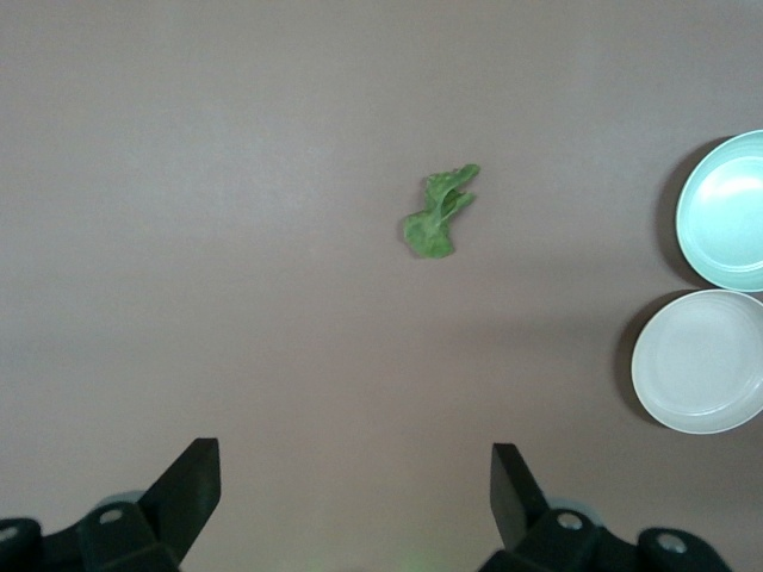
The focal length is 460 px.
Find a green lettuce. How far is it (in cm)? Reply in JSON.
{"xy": [440, 213], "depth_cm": 56.6}
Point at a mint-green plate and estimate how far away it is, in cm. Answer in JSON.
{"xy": [727, 211], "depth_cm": 58.4}
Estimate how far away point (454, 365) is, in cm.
63.8
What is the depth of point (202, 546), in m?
0.70
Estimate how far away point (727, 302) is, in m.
0.60
